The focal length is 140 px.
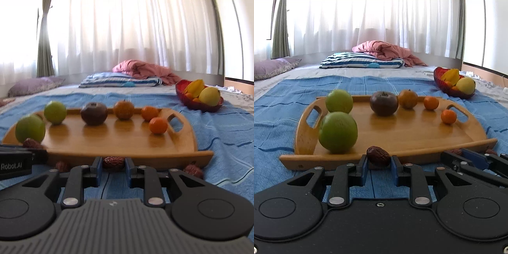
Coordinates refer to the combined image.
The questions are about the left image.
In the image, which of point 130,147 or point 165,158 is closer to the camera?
point 165,158

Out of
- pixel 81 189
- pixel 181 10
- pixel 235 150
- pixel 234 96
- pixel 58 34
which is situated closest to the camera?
pixel 81 189

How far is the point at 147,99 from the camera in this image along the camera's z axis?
613 millimetres

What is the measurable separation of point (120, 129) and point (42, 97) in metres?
0.59

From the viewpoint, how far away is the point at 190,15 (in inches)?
51.58

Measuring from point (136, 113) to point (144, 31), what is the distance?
5.092 ft

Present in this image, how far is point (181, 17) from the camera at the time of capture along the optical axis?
1.35 m

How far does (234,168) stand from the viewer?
164 millimetres

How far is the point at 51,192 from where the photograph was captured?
66 mm

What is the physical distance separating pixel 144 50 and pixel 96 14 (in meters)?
0.76

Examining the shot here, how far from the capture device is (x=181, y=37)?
1456 mm

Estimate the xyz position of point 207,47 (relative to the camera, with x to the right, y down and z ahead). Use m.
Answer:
(1.046, -0.996, 1.449)

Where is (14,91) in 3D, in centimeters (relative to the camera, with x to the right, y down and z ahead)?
(-111.9, -35.5, 111.3)

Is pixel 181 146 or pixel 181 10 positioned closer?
pixel 181 146

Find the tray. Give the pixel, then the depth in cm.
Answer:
[183, 144], 21.9 cm

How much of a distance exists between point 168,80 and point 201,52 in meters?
0.69

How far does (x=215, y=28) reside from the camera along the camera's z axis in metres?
1.34

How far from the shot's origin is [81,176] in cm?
8.0
